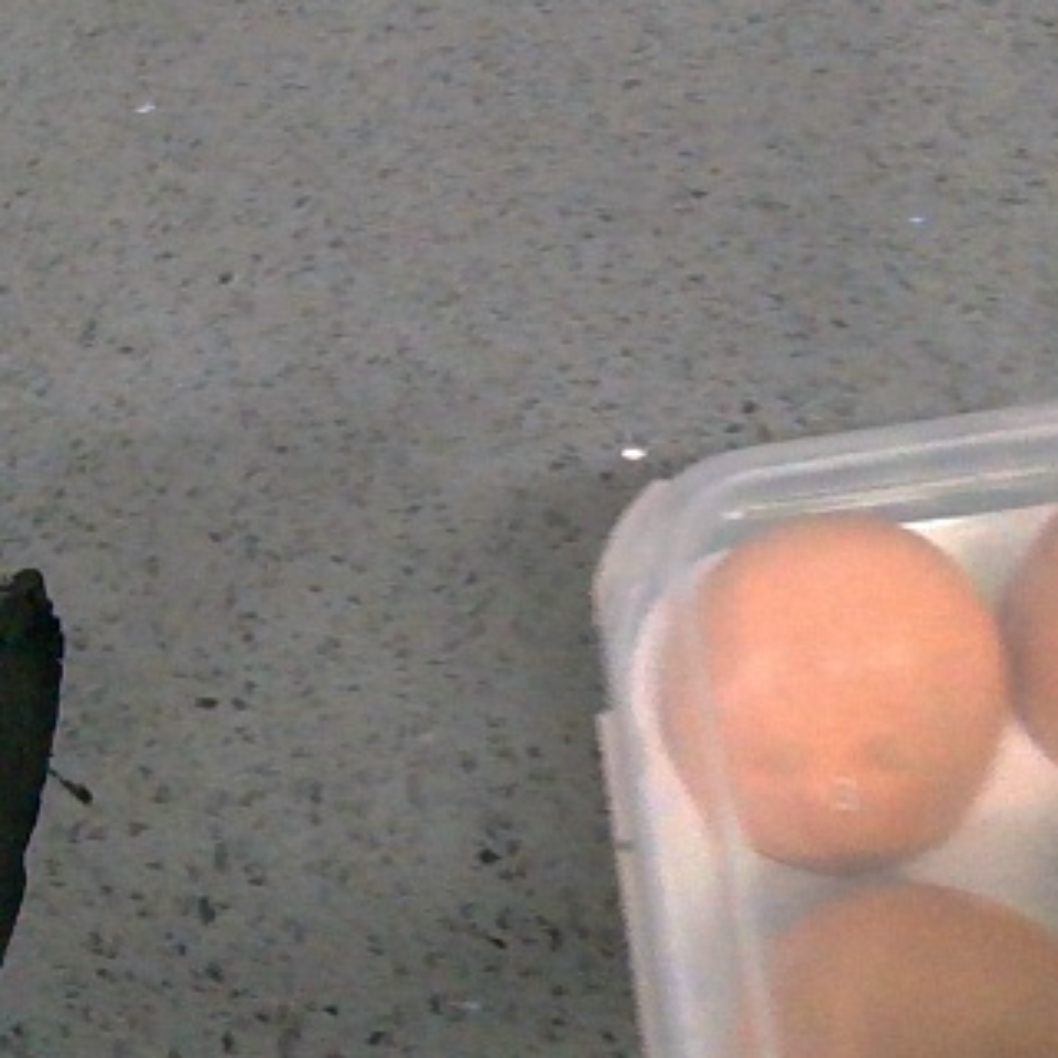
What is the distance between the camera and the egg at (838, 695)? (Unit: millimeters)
It's roughly 145 mm from the lens.
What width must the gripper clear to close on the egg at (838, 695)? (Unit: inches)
Around 1.4 in across.
